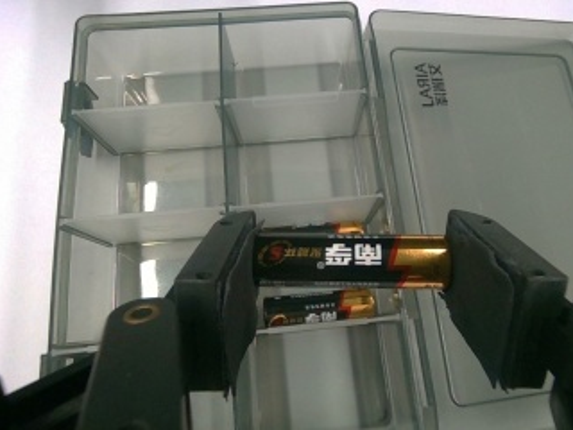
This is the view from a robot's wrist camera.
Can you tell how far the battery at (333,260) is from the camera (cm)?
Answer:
8.2 cm
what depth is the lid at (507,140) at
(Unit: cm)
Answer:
21.2 cm
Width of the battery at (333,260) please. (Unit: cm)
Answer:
1.1 cm
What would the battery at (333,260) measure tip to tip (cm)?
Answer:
4.2 cm
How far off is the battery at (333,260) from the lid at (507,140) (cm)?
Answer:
17.2 cm
